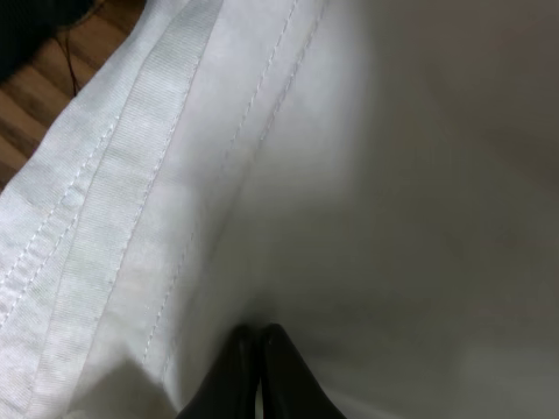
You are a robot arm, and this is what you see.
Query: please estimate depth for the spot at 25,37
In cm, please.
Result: 8.7 centimeters.
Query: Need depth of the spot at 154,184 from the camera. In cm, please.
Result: 9.3 centimeters.
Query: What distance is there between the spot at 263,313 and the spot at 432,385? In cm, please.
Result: 4.6 centimeters.
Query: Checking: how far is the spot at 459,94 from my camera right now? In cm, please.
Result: 9.3 centimeters.
